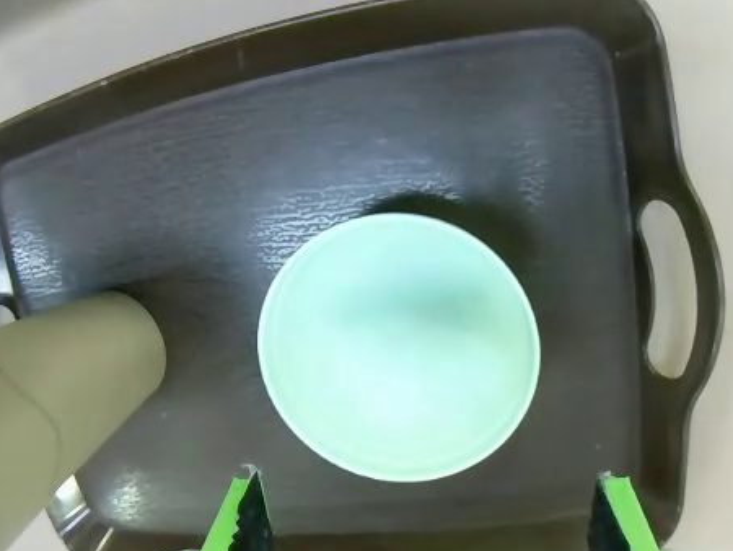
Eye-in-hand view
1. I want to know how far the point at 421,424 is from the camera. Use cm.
25 cm.
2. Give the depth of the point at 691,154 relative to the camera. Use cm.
25 cm.
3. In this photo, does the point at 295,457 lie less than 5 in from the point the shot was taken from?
No.
